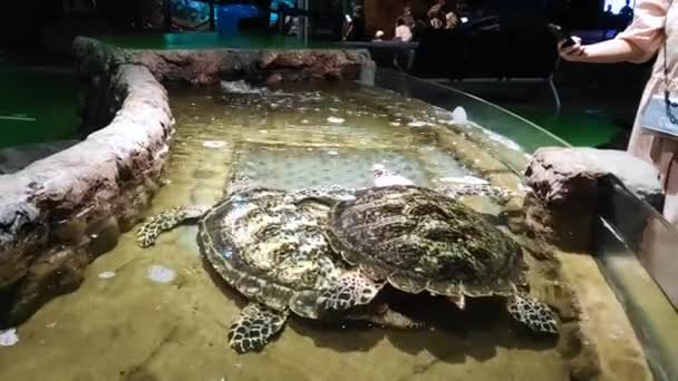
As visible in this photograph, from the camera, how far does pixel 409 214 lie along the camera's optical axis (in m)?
2.37

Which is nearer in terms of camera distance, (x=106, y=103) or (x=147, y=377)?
(x=147, y=377)

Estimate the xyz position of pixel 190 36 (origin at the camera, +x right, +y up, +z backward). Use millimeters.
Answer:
(-2732, 2835, -9039)

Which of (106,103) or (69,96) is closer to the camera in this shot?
(106,103)

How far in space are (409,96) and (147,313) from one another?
17.3ft

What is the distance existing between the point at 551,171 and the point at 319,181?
1.61 m

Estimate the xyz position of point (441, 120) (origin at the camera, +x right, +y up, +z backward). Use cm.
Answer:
(117, 80, -563)

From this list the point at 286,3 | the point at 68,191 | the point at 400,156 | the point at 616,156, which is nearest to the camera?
the point at 68,191

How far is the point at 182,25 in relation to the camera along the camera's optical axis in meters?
10.3

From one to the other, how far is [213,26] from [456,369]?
9.61 metres

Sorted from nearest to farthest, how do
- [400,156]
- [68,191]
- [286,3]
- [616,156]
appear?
[68,191], [616,156], [400,156], [286,3]

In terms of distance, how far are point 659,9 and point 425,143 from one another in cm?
241

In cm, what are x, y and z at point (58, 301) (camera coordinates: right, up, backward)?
(-123, -49, -216)

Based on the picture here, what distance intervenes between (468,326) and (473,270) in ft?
0.83

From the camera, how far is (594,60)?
266 cm

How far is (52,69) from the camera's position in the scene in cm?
928

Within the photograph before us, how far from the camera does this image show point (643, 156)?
9.28 ft

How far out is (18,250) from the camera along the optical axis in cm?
195

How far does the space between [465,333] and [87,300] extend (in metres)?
1.66

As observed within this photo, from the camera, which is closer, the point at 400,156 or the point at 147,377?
the point at 147,377

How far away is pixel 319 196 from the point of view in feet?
9.87

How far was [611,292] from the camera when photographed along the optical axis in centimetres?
246

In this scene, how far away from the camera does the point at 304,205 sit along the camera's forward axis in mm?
2891
